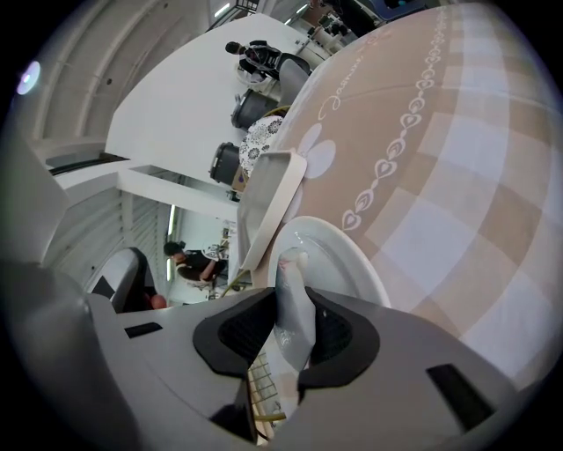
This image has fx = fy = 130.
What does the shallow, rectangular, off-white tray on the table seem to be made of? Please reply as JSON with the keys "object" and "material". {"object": "rectangular off-white tray", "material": "plastic"}
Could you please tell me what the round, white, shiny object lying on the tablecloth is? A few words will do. A white plate
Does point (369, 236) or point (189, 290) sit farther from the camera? Point (189, 290).
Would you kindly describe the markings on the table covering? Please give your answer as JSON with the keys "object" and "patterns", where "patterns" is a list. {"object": "table covering", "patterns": ["beige and white checks", "a chain of white hearts", "white flower or petal shapes", "white cursive lettering"]}
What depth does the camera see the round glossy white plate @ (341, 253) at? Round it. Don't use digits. Nine centimetres.
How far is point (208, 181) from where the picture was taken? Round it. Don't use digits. Two hundred ten centimetres.
